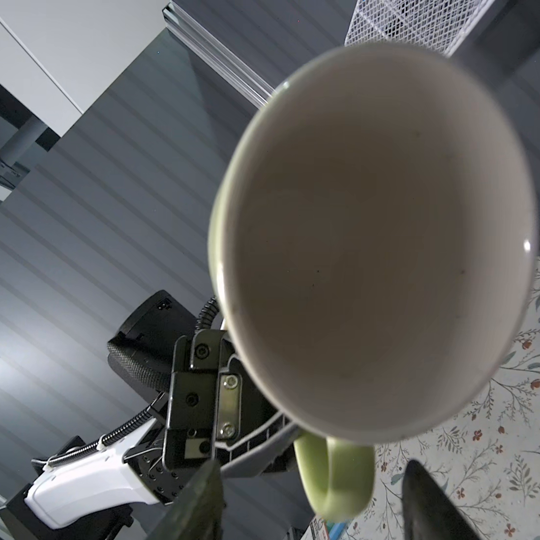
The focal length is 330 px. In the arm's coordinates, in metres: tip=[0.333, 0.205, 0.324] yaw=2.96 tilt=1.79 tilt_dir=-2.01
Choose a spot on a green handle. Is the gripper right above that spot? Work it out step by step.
Green handle: at (337, 464)
Spot straight below the gripper: (331, 495)
Offset right in the image ~ 0.008 m
Offset up in the image ~ -0.002 m
Image right, in the arm's axes = (cos(yaw), sin(yaw)) = (cos(2.96), sin(2.96)) = (-0.984, 0.181)
Image up, in the arm's axes = (-sin(yaw), cos(yaw)) = (-0.181, -0.984)
Move = offset right * image right + offset up * image up = 0.008 * (-0.984, 0.181) + (-0.002) * (-0.181, -0.984) = (-0.008, 0.003) m
Target = tip + move = (0.333, 0.205) + (-0.008, 0.003) = (0.325, 0.208) m
Distance to move = sqrt((-0.008)**2 + 0.003**2) = 0.009 m
Lined up (within 0.02 m)? 0.009 < 0.02, so yes
